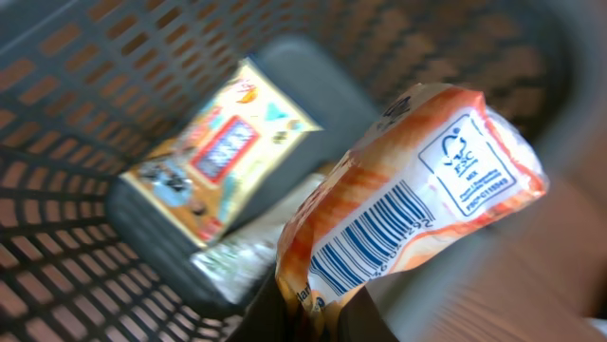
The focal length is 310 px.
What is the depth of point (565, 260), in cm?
50.0
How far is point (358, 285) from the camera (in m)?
0.067
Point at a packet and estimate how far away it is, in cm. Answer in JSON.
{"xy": [199, 176], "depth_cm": 38.1}
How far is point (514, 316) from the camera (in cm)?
47.5
